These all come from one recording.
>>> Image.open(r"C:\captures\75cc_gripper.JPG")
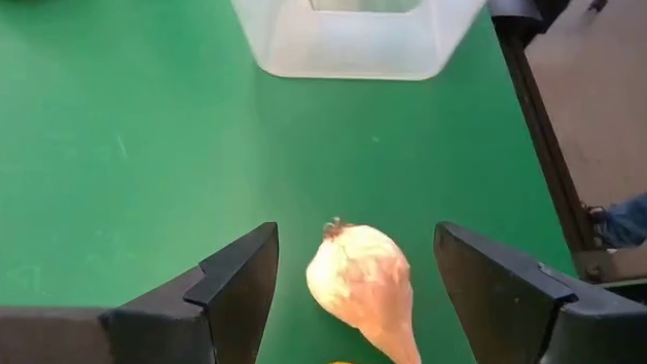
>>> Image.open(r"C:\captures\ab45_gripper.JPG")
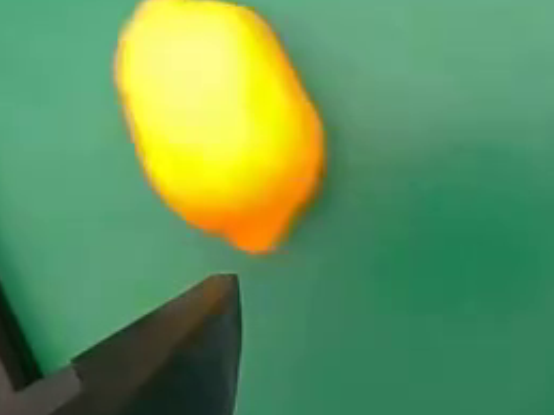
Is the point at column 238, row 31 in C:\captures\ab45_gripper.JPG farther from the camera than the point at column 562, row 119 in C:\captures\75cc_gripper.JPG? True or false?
false
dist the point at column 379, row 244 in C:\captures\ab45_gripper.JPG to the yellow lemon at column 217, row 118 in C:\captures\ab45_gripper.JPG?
0.074 meters
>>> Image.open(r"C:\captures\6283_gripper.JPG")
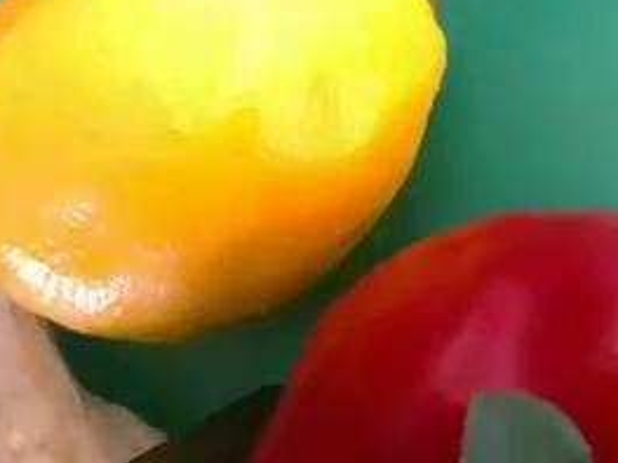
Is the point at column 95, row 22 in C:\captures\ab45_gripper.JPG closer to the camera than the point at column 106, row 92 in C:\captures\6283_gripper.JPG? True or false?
false
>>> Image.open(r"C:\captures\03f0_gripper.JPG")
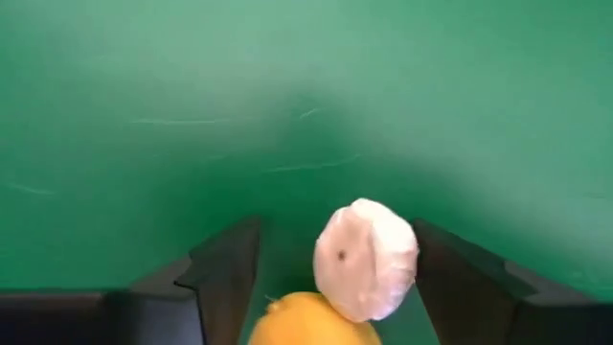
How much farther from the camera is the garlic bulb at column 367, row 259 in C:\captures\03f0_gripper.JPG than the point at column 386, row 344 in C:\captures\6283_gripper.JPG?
0.023 meters
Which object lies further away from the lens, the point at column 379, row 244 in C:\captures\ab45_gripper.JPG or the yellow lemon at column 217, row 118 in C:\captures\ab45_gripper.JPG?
the point at column 379, row 244 in C:\captures\ab45_gripper.JPG
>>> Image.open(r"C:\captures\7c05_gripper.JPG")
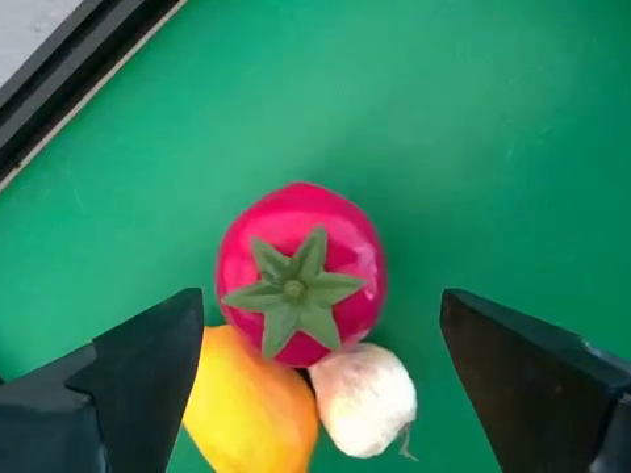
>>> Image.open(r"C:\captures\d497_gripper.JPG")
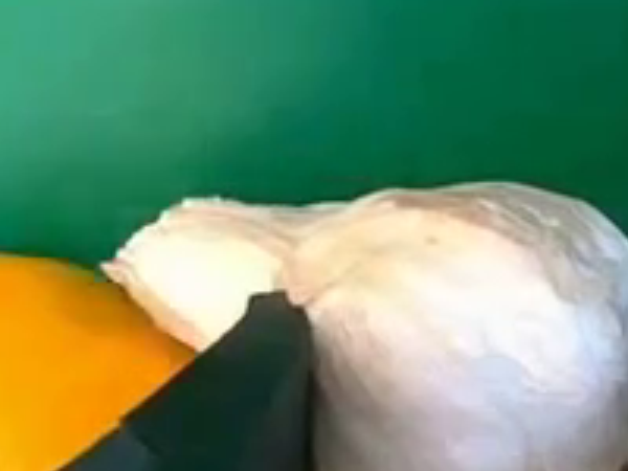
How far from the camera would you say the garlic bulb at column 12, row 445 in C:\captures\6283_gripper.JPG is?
0.111 meters
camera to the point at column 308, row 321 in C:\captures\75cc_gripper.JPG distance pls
0.151 meters
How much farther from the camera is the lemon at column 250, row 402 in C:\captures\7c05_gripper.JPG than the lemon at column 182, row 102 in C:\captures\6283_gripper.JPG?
0.073 meters
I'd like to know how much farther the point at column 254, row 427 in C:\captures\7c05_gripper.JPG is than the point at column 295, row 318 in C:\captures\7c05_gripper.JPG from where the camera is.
0.026 meters
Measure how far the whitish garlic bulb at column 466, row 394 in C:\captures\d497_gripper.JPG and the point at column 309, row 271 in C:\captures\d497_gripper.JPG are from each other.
0.021 meters
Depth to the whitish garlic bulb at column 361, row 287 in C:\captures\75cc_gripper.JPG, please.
0.121 meters
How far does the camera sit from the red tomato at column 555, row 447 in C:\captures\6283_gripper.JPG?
0.056 meters
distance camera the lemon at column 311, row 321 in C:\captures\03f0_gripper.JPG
0.096 meters
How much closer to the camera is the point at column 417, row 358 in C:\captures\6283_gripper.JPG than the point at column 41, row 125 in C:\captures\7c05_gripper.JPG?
0.131 meters
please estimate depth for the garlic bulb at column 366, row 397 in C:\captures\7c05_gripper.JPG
0.169 meters
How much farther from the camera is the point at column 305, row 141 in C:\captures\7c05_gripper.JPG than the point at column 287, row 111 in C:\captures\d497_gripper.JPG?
0.073 meters
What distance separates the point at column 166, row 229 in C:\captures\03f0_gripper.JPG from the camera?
0.122 meters
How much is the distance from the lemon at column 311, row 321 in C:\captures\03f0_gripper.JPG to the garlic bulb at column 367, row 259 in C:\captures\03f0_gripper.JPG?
0.027 meters
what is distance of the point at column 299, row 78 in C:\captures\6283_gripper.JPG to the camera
0.092 meters
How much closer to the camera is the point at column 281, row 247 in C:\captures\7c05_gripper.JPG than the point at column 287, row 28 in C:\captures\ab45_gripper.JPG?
0.088 meters
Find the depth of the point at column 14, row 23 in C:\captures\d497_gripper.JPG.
0.129 meters
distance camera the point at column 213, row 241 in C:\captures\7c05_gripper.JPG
0.205 meters
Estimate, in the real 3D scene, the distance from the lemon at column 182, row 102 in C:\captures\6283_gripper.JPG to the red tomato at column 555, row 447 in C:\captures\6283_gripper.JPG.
0.057 meters
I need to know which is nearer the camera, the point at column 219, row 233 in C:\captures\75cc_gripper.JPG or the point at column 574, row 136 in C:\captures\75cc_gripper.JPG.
the point at column 219, row 233 in C:\captures\75cc_gripper.JPG
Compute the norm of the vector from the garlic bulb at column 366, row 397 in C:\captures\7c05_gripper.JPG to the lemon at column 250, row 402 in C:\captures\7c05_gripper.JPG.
0.046 meters
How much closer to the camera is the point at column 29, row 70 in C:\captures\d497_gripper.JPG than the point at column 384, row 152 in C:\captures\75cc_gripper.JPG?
0.058 meters
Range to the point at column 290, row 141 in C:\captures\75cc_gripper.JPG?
0.192 meters
